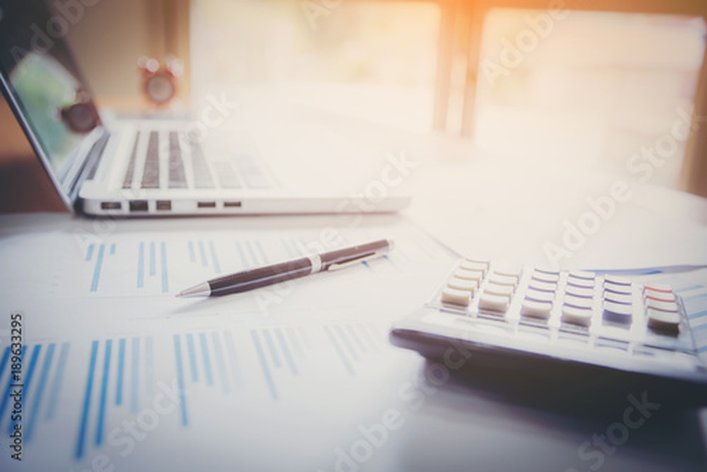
I want the one farther from the camera, the clock or the pen near 290,270.
Answer:
The clock.
What depth would a depth sensor at the camera report for the surface at 451,60?
Answer:
1.030m.
Quick one: how much further out is the surface at 498,50 than the surface at 45,373?
Answer:
0.627m.
Estimate the camera's range to the surface at 440,394.
Answer:
0.371m.
How far off is the pen near 290,270 from the surface at 45,373?
Answer:
0.147m.
Determine the distance from the surface at 451,60 to the clock near 160,78.
Answer:
0.394m.
